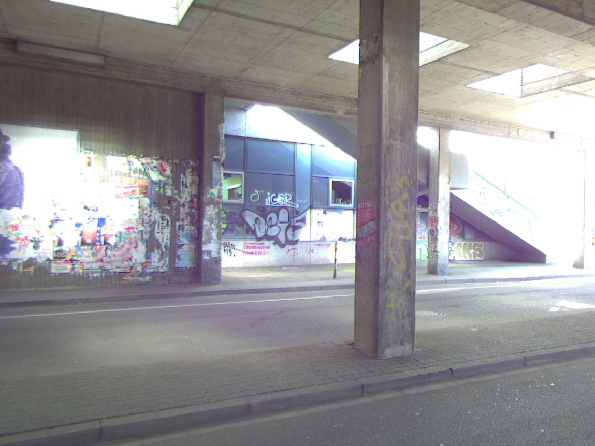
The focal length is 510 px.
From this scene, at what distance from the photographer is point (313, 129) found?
16.1 metres

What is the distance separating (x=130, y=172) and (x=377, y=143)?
27.8ft

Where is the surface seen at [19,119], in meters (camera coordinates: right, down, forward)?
(-5.63, -2.05, 11.56)

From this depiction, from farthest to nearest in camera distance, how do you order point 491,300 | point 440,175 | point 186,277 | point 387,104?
point 440,175, point 186,277, point 491,300, point 387,104

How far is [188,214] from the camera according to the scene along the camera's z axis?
12910 mm

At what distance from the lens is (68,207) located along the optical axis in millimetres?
11845

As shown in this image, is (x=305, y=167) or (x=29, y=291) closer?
(x=29, y=291)

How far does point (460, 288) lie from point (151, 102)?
8319mm

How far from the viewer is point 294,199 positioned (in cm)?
1754

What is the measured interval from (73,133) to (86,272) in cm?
291

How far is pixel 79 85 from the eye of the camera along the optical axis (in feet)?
39.1

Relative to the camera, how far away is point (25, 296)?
10508 mm

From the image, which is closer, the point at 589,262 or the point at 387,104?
the point at 387,104

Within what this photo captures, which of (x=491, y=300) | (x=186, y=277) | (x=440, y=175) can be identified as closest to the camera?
(x=491, y=300)

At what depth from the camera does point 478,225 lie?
2026 cm

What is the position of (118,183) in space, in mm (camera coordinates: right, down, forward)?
(-3939, -836, 12221)

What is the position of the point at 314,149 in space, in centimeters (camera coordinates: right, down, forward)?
(63, -244, 1786)

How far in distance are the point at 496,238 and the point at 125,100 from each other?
15.4 metres

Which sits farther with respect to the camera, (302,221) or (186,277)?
(302,221)

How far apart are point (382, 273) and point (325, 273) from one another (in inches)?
361

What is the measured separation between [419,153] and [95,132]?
907 centimetres

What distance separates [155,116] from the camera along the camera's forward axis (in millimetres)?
12524

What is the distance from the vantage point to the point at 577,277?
47.1 ft
